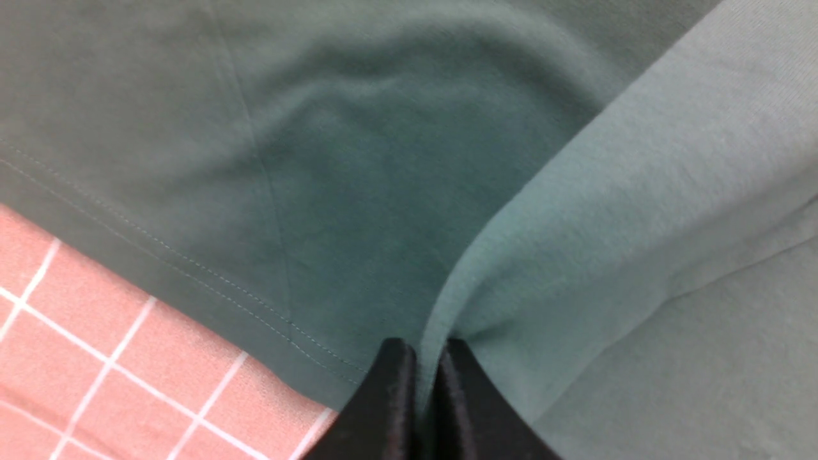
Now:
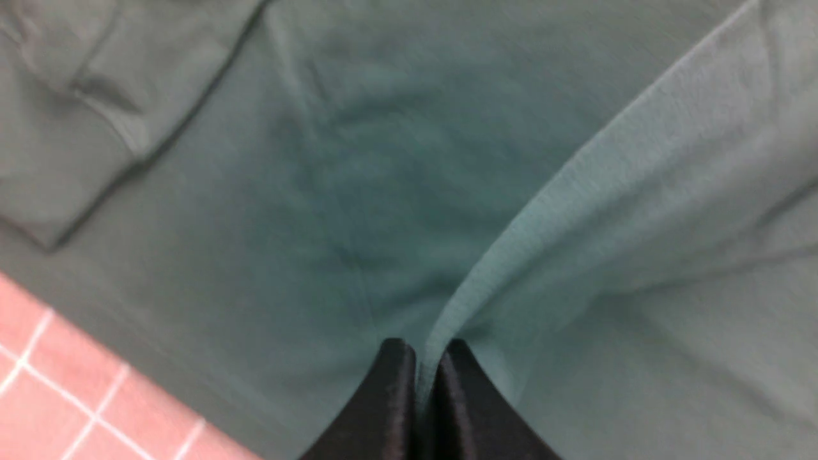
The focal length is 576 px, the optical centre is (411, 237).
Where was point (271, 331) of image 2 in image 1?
[126, 131]
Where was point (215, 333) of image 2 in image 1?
[58, 137]
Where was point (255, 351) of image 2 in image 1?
[109, 158]
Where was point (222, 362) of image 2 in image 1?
[71, 173]
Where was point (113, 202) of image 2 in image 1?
out of view
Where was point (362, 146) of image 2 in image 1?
out of view
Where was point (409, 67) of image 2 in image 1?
out of view
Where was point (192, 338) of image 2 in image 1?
[30, 144]
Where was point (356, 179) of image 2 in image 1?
out of view
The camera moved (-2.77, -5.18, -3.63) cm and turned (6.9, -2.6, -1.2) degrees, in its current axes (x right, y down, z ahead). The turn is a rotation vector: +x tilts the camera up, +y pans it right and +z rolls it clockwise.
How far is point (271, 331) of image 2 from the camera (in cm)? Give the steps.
Same point in image 1: (126, 131)
Lens distortion: small
With the camera's turn undone = (126, 131) rotated by (-6.9, 2.6, 1.2) degrees = (163, 198)
Parallax in y = 198 − 331 = -133 px
Pixels from centre = 198 − 237 = -39 px
Depth = (focal length × move down − pixels from centre × move ahead) ÷ parallax = (576 × (-5.18) − (-39) × (-3.63)) ÷ (-133) = (-2983.68 − 141.57) ÷ (-133) = -3125.25 ÷ (-133) = 23.5 cm
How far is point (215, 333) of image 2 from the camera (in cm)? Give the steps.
Same point in image 1: (58, 137)
Lens distortion: small
With the camera's turn undone = (58, 137) rotated by (-6.9, 2.6, 1.2) degrees = (99, 202)
Parallax in y = 202 − 333 = -131 px
Pixels from centre = 202 − 237 = -35 px
Depth = (focal length × move down − pixels from centre × move ahead) ÷ parallax = (576 × (-5.18) − (-35) × (-3.63)) ÷ (-131) = (-2983.68 − 127.05) ÷ (-131) = -3110.73 ÷ (-131) = 23.7 cm
